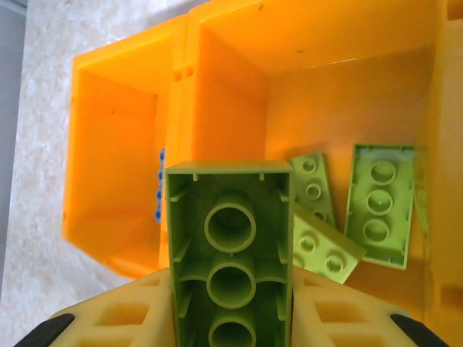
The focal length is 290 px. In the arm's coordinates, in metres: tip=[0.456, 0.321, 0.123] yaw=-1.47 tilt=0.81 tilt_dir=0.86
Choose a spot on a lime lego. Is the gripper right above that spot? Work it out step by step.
Lime lego: pixel (230, 253)
Going straight down, the gripper lands at: (233, 284)
Offset right in the picture ~ 0.010 m
Offset up in the picture ~ 0.012 m
Picture right, in the arm's axes = (cos(yaw), sin(yaw)) = (cos(-1.47), sin(-1.47)) = (0.101, -0.995)
Picture up, in the arm's axes = (-sin(yaw), cos(yaw)) = (0.995, 0.101)
Move = offset right * picture right + offset up * picture up = 0.010 * (0.101, -0.995) + 0.012 * (0.995, 0.101) = (0.013, -0.009) m
Goal = tip + move = (0.456, 0.321) + (0.013, -0.009) = (0.469, 0.312) m
Length of the move = sqrt(0.013**2 + (-0.009)**2) = 0.016 m
Lined up (within 0.02 m)? 0.016 < 0.02, so yes
